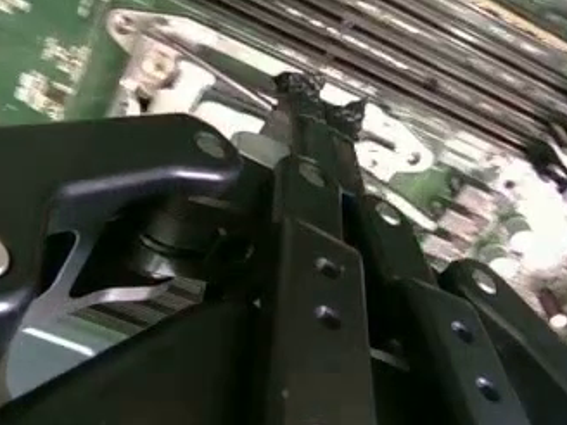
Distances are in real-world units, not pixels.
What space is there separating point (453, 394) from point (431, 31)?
0.417ft

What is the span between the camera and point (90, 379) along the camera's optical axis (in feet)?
0.228

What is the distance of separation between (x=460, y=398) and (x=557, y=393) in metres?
0.028

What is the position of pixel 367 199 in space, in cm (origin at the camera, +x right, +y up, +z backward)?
(1.5, 0.2, -12.5)

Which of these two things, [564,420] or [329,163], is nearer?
[564,420]

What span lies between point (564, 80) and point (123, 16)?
0.123 metres

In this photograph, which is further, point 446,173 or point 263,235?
point 446,173

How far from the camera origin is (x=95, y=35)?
18.8 centimetres

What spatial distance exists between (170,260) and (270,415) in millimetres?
46

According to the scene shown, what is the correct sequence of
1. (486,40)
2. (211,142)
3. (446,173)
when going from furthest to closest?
(446,173) → (486,40) → (211,142)

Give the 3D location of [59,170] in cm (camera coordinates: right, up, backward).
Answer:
(-2.9, 0.6, -8.9)

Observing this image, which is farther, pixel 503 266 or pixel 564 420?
pixel 503 266

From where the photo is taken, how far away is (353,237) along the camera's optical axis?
0.386 feet

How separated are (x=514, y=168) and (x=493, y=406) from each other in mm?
145

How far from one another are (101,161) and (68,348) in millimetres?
171

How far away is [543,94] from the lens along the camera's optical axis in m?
0.196

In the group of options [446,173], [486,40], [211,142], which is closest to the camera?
[211,142]

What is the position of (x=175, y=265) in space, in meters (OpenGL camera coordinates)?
(-0.017, -0.008, -0.109)

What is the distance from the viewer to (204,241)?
4.32 inches

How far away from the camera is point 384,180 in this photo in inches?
8.42

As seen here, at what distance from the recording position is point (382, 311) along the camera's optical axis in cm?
10.4

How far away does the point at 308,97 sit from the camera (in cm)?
15.4

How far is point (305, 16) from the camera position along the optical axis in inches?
7.21
